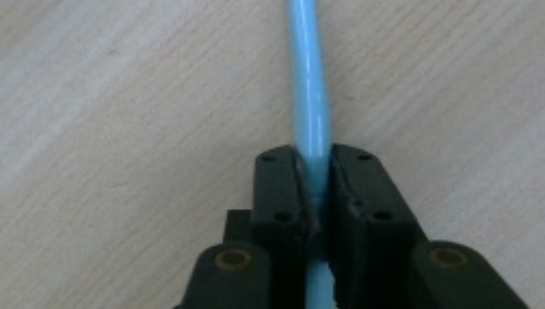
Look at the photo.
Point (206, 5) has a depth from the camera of 4.2 in.
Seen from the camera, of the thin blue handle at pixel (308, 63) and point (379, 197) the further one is the thin blue handle at pixel (308, 63).
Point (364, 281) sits 2.8 in from the camera.
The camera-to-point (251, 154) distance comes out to 4.3 in.
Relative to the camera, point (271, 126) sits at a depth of 4.3 in.
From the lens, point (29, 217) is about 4.4 in away.
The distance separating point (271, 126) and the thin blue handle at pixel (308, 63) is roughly 0.7 in.
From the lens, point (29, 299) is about 4.5 in away.
